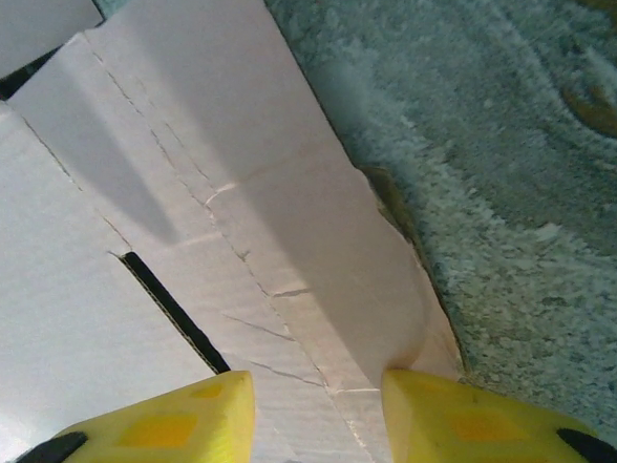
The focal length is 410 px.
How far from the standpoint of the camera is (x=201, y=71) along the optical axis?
7.1 centimetres

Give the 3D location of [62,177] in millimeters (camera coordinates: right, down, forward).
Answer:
(-58, -13, 97)

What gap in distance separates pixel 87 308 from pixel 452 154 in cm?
11.5

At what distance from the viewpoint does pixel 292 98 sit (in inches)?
2.66

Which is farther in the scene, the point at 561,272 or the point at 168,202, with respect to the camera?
the point at 168,202

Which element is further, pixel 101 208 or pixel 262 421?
pixel 262 421

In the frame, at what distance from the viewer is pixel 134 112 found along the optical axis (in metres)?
0.08

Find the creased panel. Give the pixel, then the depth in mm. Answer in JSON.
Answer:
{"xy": [190, 211], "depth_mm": 88}

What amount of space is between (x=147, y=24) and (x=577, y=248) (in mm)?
79

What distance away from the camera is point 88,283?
118 millimetres

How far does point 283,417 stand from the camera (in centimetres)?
11.6

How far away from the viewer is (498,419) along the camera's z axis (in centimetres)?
6.7

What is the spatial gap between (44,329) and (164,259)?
3.13 inches

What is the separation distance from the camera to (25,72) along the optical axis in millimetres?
86

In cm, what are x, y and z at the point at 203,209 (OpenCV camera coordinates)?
(-2.2, -0.5, 8.6)

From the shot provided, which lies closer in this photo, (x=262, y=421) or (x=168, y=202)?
(x=168, y=202)

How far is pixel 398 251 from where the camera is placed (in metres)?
0.07

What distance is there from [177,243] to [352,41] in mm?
58
